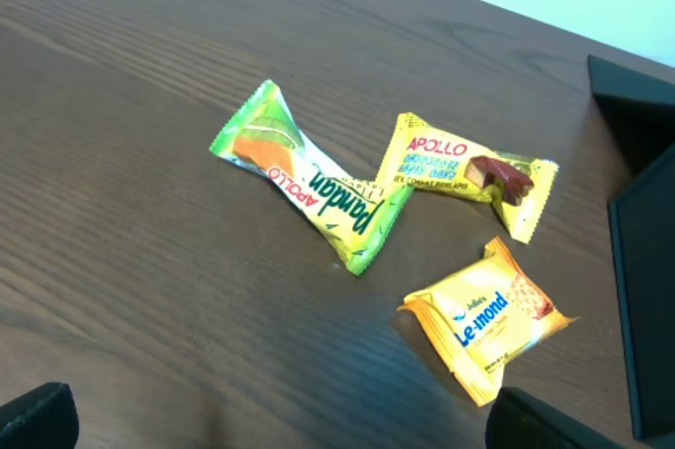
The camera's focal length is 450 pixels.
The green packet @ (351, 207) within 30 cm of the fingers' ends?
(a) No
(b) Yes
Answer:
(b) Yes
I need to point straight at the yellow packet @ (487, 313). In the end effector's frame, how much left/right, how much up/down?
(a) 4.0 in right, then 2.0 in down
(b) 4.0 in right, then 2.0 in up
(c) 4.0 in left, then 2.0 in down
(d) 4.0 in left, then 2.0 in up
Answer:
(a) 4.0 in right, then 2.0 in down
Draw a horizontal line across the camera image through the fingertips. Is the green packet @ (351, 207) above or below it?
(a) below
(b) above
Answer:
(b) above
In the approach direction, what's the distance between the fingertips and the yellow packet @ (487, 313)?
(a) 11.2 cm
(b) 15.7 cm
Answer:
(a) 11.2 cm
